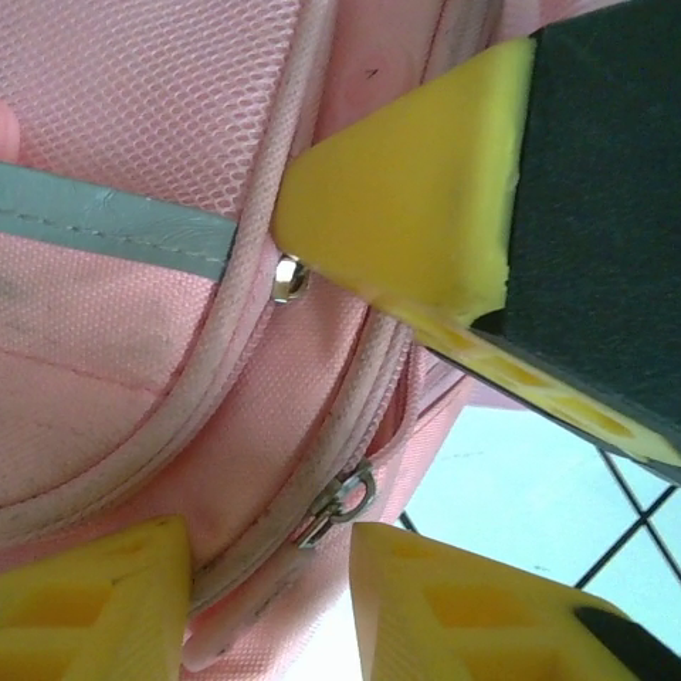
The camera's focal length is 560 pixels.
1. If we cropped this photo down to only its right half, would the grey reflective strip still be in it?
no
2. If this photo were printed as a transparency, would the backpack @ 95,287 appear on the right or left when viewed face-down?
right
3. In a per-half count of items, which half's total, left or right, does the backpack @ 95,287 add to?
left
